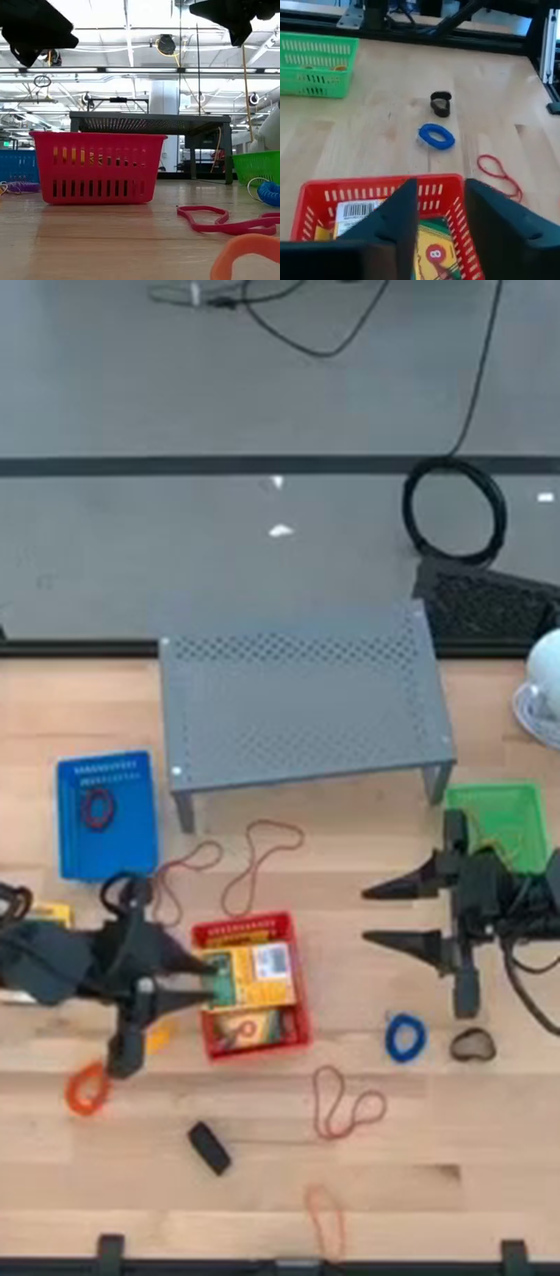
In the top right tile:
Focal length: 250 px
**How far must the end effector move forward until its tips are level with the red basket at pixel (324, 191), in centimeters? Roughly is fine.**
Around 11 centimeters to go.

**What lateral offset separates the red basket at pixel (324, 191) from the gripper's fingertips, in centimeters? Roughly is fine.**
Probably 10 centimeters to the left.

